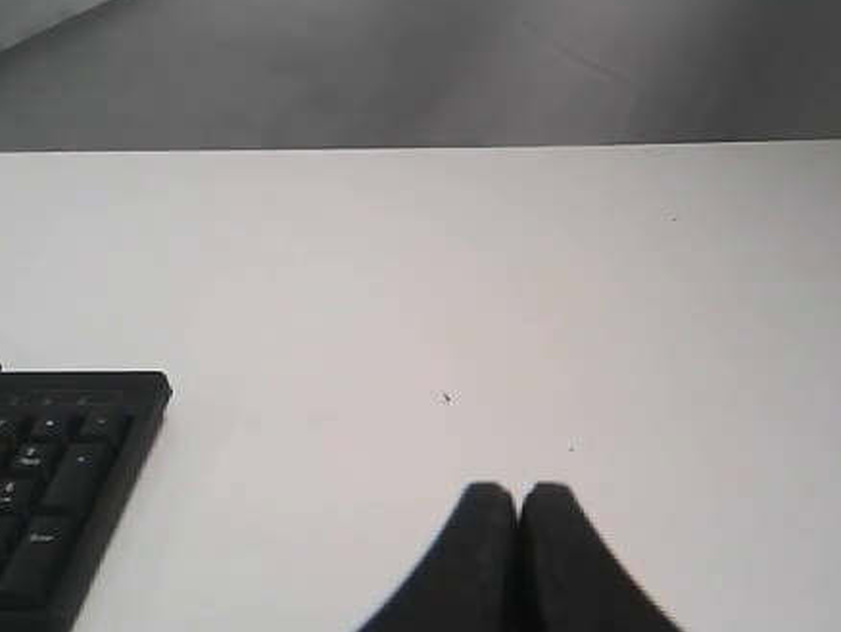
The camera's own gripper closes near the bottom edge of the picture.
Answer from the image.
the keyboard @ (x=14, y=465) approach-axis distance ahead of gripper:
220 mm
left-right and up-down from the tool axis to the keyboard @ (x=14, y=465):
left by 184 mm, then down by 97 mm
